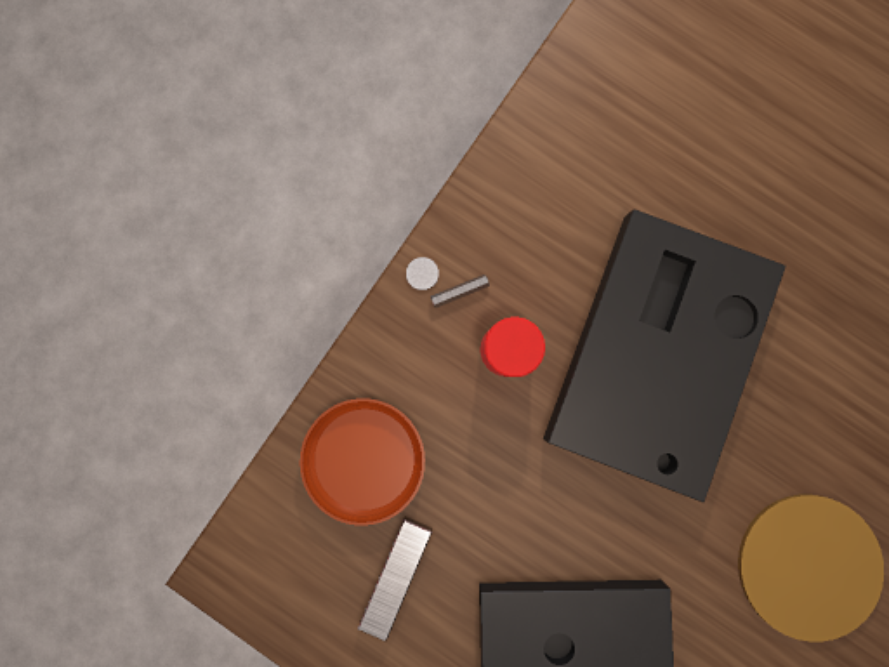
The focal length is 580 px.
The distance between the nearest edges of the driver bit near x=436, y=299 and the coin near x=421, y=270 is 0.5 cm.
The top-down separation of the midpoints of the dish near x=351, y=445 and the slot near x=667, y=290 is 20.8 cm.
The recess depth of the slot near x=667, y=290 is 1.2 cm.
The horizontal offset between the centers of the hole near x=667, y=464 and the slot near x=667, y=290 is 10.2 cm.
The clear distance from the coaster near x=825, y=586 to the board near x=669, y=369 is 3.9 cm.
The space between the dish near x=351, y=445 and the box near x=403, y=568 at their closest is 0.6 cm.
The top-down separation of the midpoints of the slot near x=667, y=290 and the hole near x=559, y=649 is 21.8 cm.
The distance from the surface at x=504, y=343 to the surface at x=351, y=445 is 11.6 cm.
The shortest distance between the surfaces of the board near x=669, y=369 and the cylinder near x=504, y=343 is 2.3 cm.
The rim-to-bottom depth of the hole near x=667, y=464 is 1.3 cm.
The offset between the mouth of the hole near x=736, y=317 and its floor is 0.5 cm.
